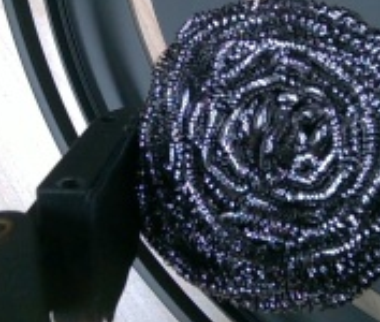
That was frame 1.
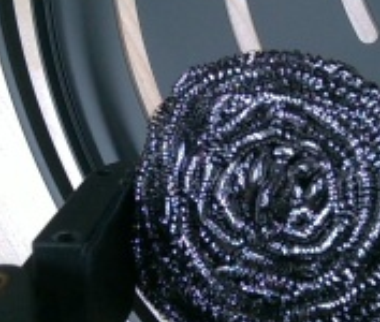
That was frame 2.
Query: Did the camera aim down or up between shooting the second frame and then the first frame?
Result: down
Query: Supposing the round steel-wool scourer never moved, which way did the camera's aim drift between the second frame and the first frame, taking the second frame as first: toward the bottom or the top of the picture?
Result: the bottom
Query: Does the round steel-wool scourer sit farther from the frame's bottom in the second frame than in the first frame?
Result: no
